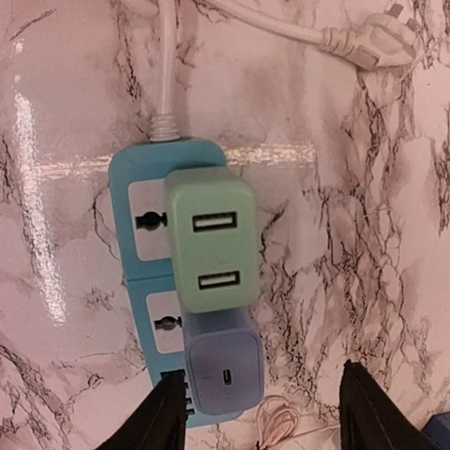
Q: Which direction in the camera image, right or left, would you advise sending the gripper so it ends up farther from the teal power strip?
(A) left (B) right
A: B
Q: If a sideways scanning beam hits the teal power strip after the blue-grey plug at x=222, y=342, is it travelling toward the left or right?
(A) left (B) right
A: A
